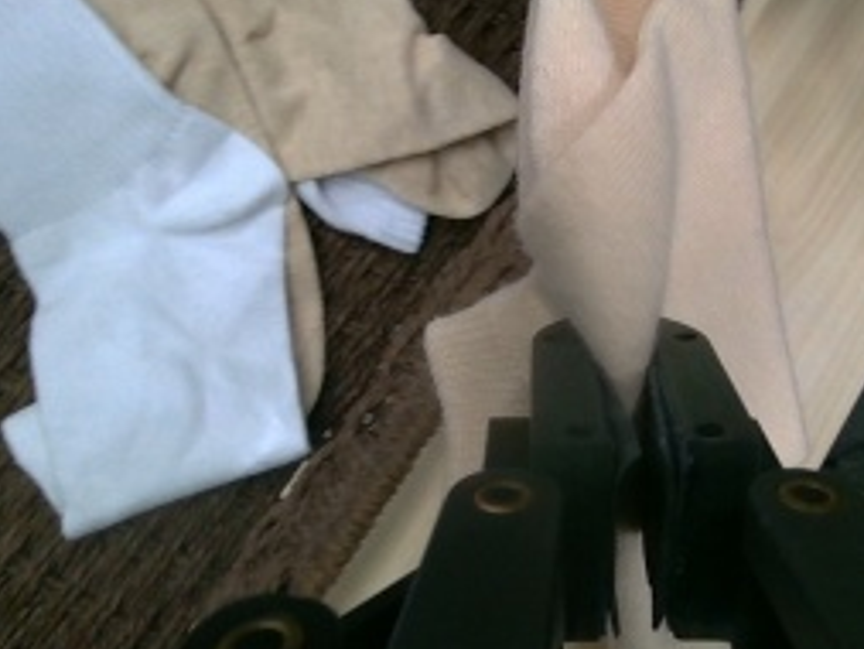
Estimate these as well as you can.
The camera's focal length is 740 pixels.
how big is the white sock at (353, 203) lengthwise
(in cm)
4.4 cm
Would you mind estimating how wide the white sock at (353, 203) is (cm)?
2.0 cm
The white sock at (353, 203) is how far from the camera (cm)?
26.6 cm
